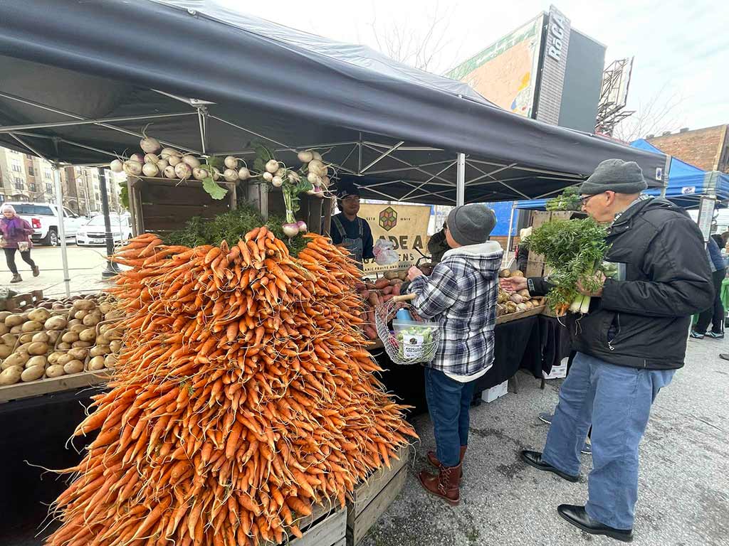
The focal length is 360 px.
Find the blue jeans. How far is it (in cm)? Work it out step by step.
Pixel: (609, 435)
Opposite edges: (601, 522), (606, 362)
Size in pixels = √((606 - 601)² + (522 - 362)²) = 160 px
True size ≈ 70.0 cm
Distance = focal length × true size / size in pixels = 360 × 70.0 / 160 = 157.5 cm
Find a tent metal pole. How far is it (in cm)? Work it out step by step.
Pixel: (62, 227)
Opposite edges: (56, 161), (67, 297)
Size in pixels = √((67 - 56)² + (297 - 161)²) = 136 px
True size ≈ 126.2 cm
Distance = focal length × true size / size in pixels = 360 × 126.2 / 136 = 334.1 cm
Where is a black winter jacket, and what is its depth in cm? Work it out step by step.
Pixel: (646, 291)
Opposite edges: (618, 365), (678, 207)
Size in pixels = √((678 - 618)² + (365 - 207)²) = 169 px
True size ≈ 69.2 cm
Distance = focal length × true size / size in pixels = 360 × 69.2 / 169 = 147.4 cm
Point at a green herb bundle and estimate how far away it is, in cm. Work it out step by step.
Pixel: (571, 259)
Opposite edges: (570, 220), (572, 311)
Size in pixels = √((572 - 570)² + (311 - 220)²) = 91 px
True size ≈ 40.7 cm
Distance = focal length × true size / size in pixels = 360 × 40.7 / 91 = 161.0 cm
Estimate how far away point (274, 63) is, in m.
1.20
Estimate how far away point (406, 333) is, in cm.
145.8
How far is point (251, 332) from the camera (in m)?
1.31
